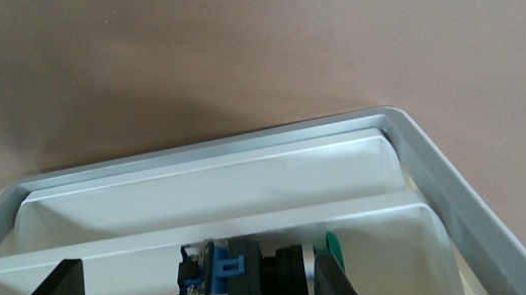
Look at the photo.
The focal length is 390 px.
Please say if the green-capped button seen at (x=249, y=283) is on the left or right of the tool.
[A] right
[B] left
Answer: [A] right
